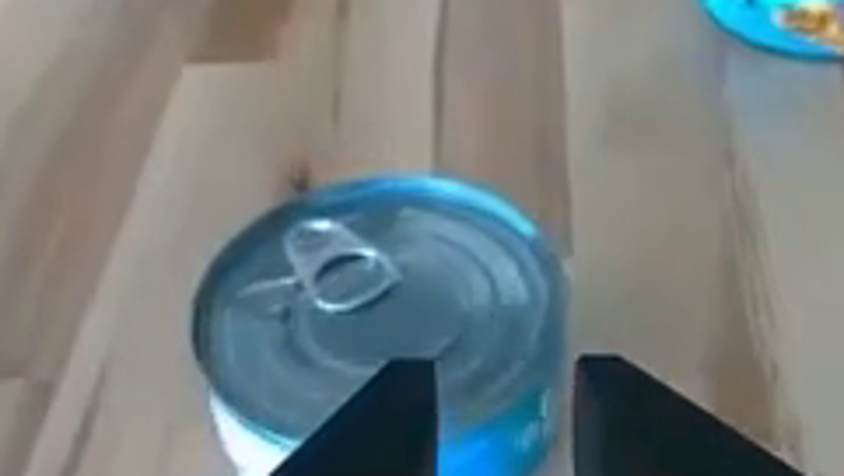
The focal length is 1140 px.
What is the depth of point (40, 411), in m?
0.283
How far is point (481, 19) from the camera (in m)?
0.404
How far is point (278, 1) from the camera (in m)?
0.425
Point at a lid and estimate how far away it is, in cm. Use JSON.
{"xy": [386, 271], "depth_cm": 23.4}
